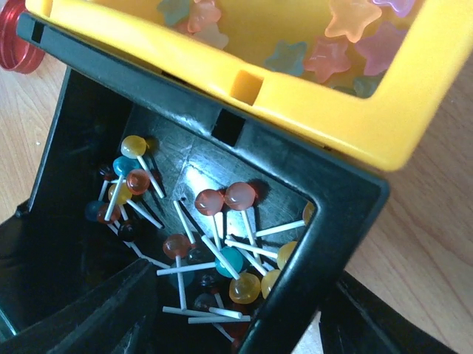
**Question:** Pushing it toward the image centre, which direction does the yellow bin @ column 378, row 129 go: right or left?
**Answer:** left

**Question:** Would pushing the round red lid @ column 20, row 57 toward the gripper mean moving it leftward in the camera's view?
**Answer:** no

